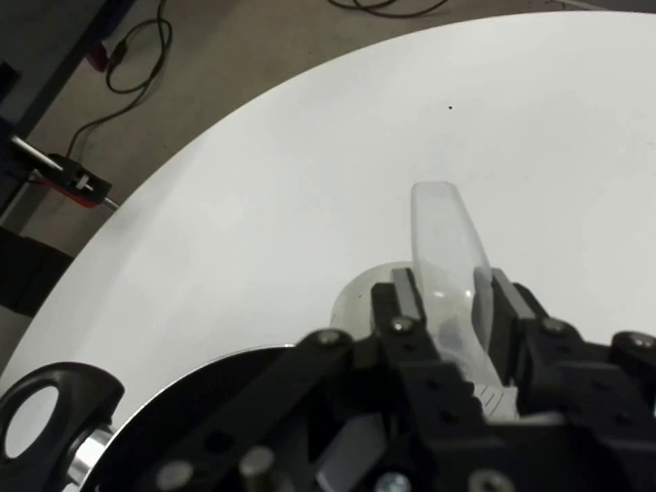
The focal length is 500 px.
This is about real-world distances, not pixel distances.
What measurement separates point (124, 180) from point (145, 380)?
3.197ft

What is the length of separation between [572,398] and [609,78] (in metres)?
0.414

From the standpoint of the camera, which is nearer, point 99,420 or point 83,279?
point 99,420

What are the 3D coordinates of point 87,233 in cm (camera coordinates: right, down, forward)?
(-57.0, -3.0, 122.3)

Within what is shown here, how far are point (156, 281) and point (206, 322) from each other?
6.5cm

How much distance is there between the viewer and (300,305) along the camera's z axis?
1.336 ft

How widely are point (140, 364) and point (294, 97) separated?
276 millimetres

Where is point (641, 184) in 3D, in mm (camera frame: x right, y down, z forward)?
(244, -48, 378)

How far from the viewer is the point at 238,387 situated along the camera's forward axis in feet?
0.963

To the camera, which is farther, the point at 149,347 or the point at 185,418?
the point at 149,347

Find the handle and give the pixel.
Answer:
(440, 223)

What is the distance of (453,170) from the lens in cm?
41.7

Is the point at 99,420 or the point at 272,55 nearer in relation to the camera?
the point at 99,420

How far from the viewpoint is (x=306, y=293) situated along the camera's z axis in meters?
0.410

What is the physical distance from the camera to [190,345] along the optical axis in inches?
16.49

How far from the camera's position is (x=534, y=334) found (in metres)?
0.126

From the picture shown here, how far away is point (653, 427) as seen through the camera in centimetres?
8.4

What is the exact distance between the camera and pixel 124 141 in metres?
1.329
